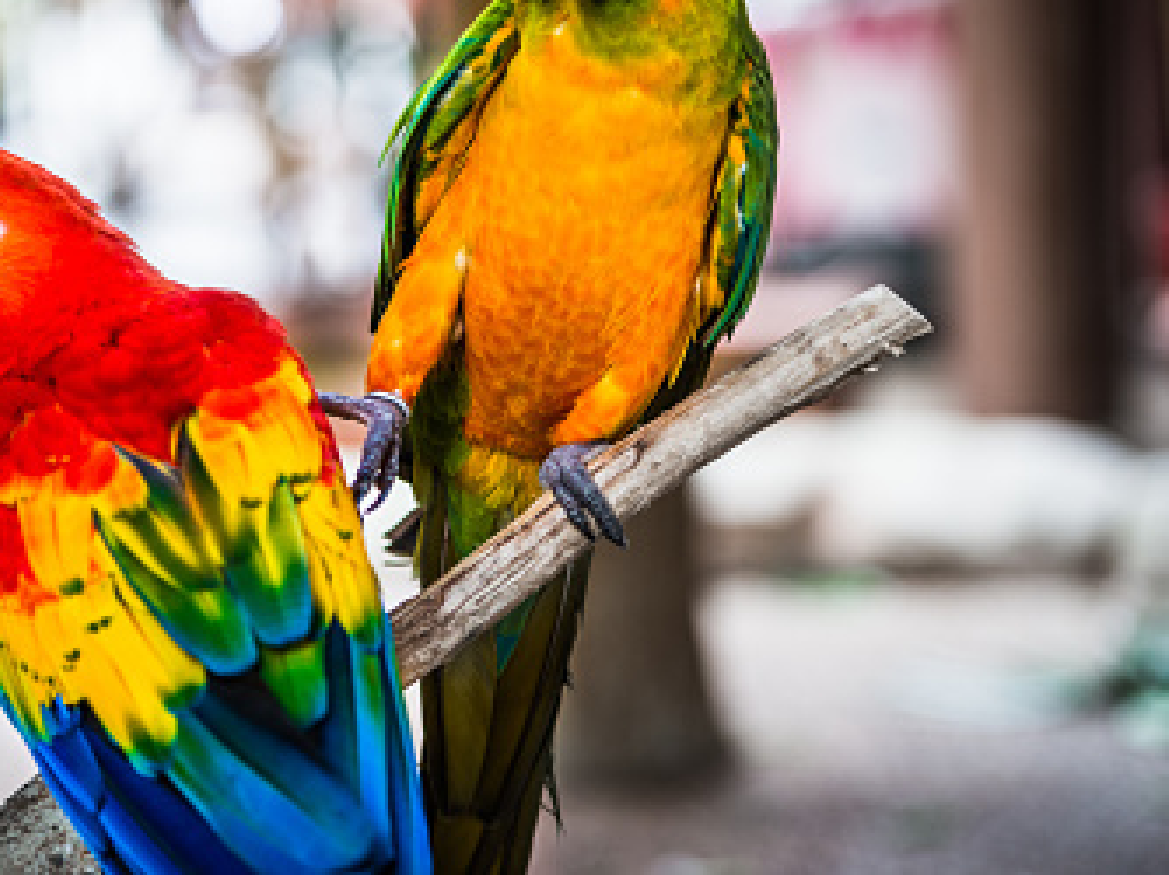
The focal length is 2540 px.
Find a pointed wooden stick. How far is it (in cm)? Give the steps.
Pixel: (652, 470)
Edge pixels: (400, 645), (904, 302)
Apparent span = √((904 − 400)² + (645 − 302)²) = 610 px
Actual span ≈ 28.0 cm
Distance from the camera = focal length × actual span / apparent span = 2540 × 28.0 / 610 = 116.6 cm
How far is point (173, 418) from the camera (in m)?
1.073
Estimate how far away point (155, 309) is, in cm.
109.8
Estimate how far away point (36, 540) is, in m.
1.052
